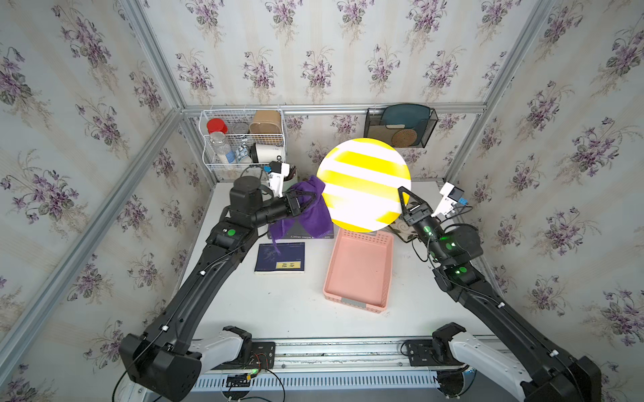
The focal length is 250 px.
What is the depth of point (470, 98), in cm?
96.2
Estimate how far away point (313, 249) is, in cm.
99.3
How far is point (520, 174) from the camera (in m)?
0.85
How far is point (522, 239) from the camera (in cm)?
84.8
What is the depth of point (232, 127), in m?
0.95
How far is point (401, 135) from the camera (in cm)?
97.8
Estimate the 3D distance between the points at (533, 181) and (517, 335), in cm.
57.0
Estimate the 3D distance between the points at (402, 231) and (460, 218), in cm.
31.6
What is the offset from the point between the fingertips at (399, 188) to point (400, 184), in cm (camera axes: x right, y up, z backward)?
0.1, 1.0, 0.6
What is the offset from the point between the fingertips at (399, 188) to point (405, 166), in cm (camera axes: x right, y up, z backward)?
1.2, 5.4, 0.9
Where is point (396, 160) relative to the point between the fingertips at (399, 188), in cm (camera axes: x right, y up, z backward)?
-0.8, 7.2, 0.1
